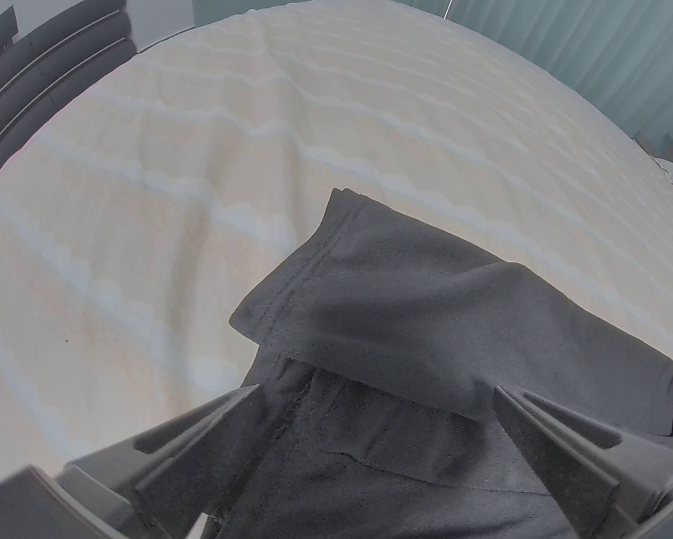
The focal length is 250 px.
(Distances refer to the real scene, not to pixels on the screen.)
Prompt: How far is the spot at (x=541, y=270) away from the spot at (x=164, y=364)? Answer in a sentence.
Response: distance from the spot at (x=541, y=270) to the spot at (x=164, y=364) is roughly 0.236 m

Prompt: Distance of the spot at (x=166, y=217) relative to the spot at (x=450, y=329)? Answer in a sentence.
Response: The actual distance between the spot at (x=450, y=329) and the spot at (x=166, y=217) is close to 0.165 m.

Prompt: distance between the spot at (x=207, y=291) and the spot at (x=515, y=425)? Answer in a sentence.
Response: The direct distance between the spot at (x=207, y=291) and the spot at (x=515, y=425) works out to 0.141 m.

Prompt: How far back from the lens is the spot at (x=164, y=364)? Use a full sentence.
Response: The camera's distance to the spot at (x=164, y=364) comes out to 0.099 m.

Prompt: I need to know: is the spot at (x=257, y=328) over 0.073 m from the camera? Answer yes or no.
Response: Yes.

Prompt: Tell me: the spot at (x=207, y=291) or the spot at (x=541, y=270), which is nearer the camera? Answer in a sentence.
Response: Of the spot at (x=541, y=270) and the spot at (x=207, y=291), the one nearer the lens is the spot at (x=207, y=291).

